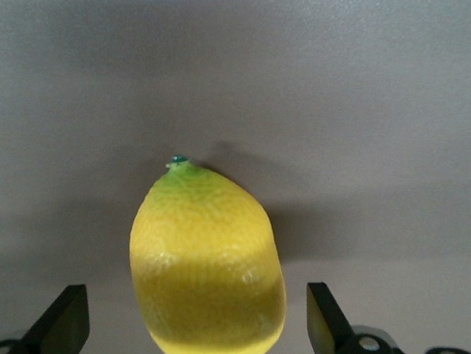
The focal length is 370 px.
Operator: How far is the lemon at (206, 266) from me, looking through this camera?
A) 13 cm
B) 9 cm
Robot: A
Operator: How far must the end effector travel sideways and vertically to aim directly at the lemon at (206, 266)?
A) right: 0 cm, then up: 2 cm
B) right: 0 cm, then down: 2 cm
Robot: A
